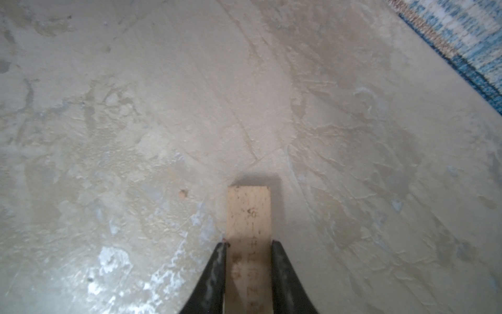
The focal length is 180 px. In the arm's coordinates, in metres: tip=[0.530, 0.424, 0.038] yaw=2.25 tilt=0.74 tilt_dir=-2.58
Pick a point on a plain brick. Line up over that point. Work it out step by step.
Plain brick: at (249, 212)
Spot straight below the gripper: (246, 255)
Gap right in the picture ≈ 0.001 m
Gap up in the picture ≈ 0.020 m
Picture right, in the arm's axes = (cos(yaw), sin(yaw)) = (cos(2.25), sin(2.25)) = (-0.628, 0.778)
Picture up, in the arm's axes = (-sin(yaw), cos(yaw)) = (-0.778, -0.628)
Move = gap right × picture right + gap up × picture up = 0.001 × (-0.628, 0.778) + 0.020 × (-0.778, -0.628) = (-0.016, -0.012) m
Goal = tip + move = (0.530, 0.424) + (-0.016, -0.012) = (0.514, 0.412) m
Length of the move = √((-0.016)² + (-0.012)²) = 0.02000 m
Lined up before the move (within 0.02 m)? 0.02000 ≥ 0.02, so no
